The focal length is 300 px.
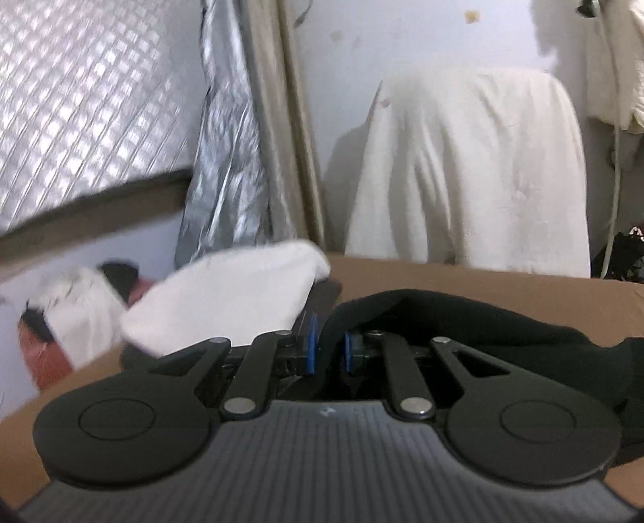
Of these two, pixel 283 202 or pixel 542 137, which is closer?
pixel 542 137

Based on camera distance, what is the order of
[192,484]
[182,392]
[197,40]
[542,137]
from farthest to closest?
[197,40] → [542,137] → [182,392] → [192,484]

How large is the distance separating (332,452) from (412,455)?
1.6cm

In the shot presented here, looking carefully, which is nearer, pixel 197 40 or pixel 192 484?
pixel 192 484

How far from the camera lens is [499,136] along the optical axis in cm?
72.2

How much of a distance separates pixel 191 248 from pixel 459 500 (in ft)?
4.035

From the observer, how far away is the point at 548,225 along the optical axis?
719mm

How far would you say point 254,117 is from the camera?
1.107 meters

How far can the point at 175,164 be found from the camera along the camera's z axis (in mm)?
998

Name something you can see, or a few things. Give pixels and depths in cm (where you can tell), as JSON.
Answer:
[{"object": "silvery crinkled sheet", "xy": [226, 169], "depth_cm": 112.0}, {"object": "white folded cloth", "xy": [226, 298]}, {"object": "large white cloth", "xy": [471, 169], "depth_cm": 77.7}, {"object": "black garment", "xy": [503, 330]}]

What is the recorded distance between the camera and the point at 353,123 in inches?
46.89

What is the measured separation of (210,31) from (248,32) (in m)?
0.169

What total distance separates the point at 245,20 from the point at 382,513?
1.355 meters

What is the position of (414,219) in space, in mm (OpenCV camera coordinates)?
(283, -153, 946)

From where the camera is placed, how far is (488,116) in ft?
2.347

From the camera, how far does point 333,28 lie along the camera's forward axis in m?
1.021

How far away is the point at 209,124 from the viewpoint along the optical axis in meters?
1.041

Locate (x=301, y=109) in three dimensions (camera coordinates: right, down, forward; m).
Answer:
(-0.109, -0.681, 1.185)
